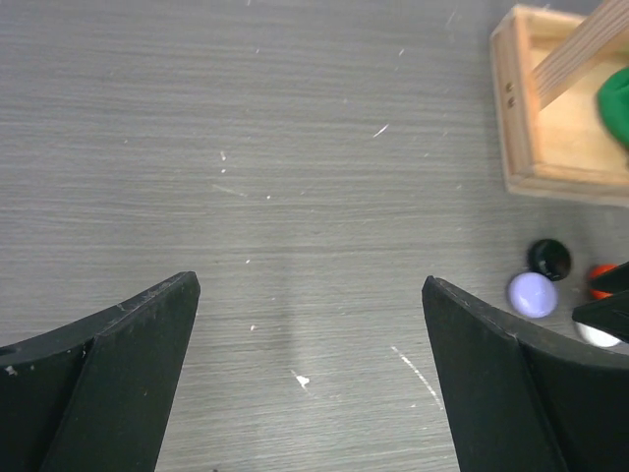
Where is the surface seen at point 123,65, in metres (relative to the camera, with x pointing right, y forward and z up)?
(-0.210, 0.420, 0.189)

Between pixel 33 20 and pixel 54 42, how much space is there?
35mm

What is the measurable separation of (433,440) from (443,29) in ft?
1.646

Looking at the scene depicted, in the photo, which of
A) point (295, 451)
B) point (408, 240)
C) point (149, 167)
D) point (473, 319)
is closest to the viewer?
point (473, 319)

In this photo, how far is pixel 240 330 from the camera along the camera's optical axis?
1.208ft

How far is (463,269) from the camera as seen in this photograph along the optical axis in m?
0.425

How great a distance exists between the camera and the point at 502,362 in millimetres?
87

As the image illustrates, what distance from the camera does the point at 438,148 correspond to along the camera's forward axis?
46.2 cm

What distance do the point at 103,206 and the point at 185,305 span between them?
0.973ft

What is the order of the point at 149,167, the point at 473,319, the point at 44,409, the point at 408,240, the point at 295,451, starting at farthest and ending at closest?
the point at 408,240 > the point at 149,167 > the point at 295,451 > the point at 473,319 > the point at 44,409

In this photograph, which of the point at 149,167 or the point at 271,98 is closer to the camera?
the point at 149,167

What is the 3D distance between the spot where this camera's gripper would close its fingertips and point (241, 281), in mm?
243

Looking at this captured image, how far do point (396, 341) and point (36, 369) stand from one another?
14.28 inches

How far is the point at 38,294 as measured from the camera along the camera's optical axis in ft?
1.135

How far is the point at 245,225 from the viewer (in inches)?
15.59

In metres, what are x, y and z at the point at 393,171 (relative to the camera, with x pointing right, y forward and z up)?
(0.091, 0.443, 0.076)

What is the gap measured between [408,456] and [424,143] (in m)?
0.339

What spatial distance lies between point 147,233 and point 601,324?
435 millimetres

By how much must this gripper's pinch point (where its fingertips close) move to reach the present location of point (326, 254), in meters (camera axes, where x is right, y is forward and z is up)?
(0.015, 0.253, 0.000)

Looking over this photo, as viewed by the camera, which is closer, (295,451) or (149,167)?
(295,451)

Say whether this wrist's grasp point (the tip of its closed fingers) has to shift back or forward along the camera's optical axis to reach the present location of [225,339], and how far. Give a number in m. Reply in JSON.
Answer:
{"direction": "forward", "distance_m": 0.214}

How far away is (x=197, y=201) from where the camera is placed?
394 millimetres

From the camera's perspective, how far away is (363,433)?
0.362 meters

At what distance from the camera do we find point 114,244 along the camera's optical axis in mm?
369

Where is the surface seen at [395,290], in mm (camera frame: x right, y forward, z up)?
(85, 405, -55)

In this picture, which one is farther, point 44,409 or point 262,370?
point 262,370

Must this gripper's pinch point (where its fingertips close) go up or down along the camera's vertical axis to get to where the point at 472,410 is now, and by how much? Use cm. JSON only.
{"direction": "down", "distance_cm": 3.0}
